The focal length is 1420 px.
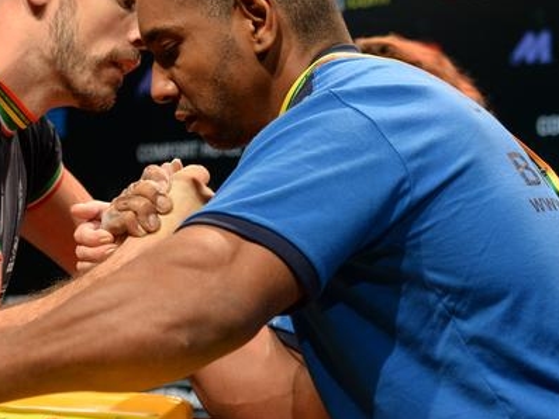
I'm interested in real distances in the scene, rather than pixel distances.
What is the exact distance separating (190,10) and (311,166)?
39 centimetres

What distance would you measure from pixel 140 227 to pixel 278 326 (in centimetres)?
21

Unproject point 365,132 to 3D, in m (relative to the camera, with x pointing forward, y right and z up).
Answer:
(1.33, 0.08, 0.07)

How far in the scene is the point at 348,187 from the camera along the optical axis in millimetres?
1293

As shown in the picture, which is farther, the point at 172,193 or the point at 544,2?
the point at 544,2

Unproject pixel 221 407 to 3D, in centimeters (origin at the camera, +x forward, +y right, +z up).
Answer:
(165, -7, -23)

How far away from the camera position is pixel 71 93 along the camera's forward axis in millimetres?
2258

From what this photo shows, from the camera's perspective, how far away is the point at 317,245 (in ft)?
4.13

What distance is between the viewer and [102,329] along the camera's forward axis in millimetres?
1192

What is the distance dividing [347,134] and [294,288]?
0.16 m

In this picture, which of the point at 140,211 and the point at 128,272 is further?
the point at 140,211

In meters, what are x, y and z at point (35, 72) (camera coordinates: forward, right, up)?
(2.24, -0.39, 0.22)

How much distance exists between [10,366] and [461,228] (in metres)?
0.45

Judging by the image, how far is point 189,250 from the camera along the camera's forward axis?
4.02 ft

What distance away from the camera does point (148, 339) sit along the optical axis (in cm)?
119

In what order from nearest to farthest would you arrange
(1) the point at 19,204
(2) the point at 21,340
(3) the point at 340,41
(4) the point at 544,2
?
(2) the point at 21,340
(3) the point at 340,41
(1) the point at 19,204
(4) the point at 544,2

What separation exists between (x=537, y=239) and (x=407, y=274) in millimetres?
131

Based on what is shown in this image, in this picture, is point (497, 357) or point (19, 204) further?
point (19, 204)

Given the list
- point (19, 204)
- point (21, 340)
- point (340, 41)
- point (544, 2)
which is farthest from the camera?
point (544, 2)

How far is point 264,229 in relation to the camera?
48.9 inches

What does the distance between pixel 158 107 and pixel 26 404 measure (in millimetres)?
3061

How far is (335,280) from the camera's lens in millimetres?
1409

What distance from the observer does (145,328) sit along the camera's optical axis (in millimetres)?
1195
